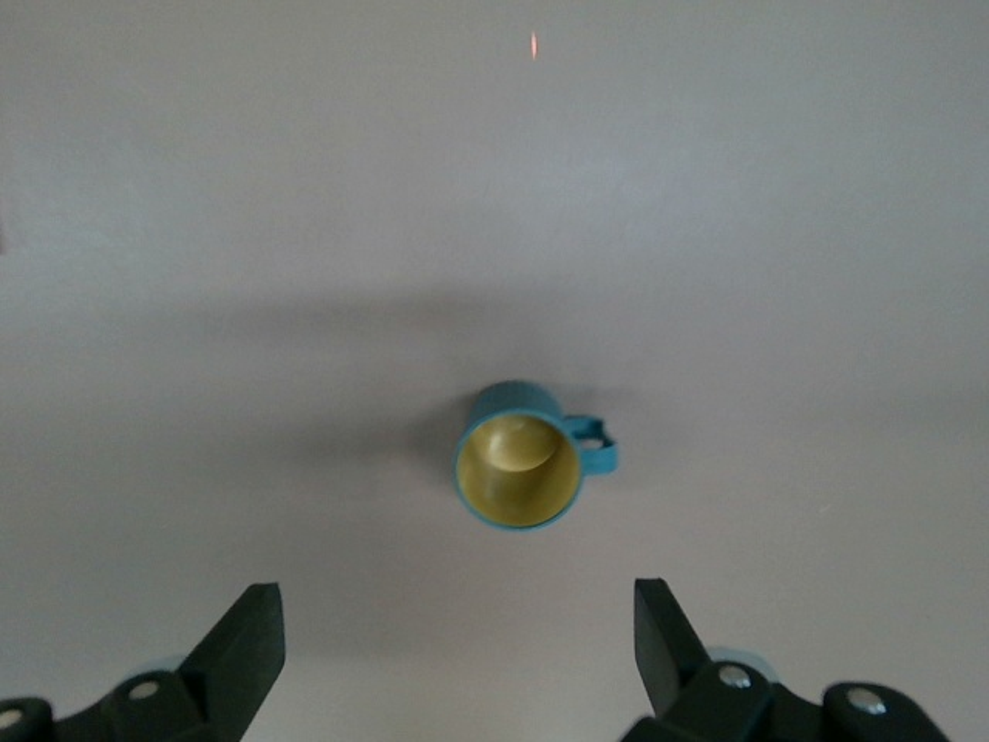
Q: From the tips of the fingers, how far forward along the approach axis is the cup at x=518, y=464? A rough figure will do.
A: about 0.30 meters
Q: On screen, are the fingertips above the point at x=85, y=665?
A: yes
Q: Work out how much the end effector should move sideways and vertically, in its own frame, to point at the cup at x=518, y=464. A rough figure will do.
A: right by 0.03 meters, down by 0.05 meters
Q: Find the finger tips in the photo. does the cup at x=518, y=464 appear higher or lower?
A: higher
